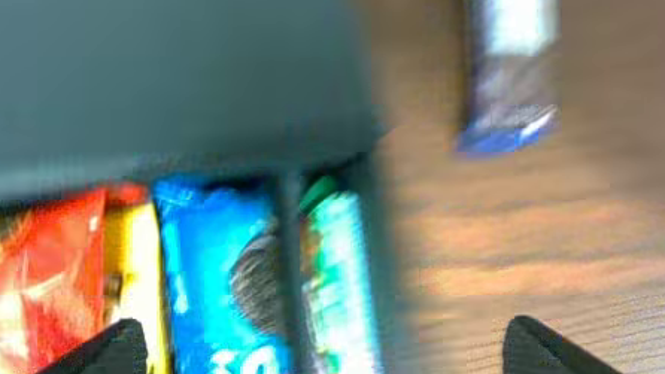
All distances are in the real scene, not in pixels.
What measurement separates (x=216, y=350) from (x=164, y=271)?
1.33 inches

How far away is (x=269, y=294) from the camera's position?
0.177 m

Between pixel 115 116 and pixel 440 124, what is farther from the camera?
pixel 440 124

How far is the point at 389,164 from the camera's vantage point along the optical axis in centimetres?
22.5

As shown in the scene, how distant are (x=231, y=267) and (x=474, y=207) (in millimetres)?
119

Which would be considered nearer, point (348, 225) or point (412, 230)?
point (348, 225)

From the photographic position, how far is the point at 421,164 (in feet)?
0.743

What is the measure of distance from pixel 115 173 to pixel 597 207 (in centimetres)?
21.6

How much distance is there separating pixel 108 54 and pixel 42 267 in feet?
0.231

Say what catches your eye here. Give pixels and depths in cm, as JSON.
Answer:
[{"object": "green packet", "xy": [339, 292], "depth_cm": 18.8}, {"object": "blue packet", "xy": [231, 324], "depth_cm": 17.2}]

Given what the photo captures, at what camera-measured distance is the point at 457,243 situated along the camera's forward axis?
228 millimetres

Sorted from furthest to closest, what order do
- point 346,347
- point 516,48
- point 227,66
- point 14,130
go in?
point 516,48
point 346,347
point 227,66
point 14,130

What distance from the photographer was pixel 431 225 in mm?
227

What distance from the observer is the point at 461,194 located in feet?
0.751

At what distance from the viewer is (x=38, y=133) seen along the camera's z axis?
0.467 ft

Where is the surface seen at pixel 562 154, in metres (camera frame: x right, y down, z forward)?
(0.111, -0.016, 0.236)

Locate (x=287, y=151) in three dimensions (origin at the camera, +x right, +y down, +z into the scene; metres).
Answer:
(-0.015, -0.012, 0.164)

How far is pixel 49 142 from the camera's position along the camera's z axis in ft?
0.465
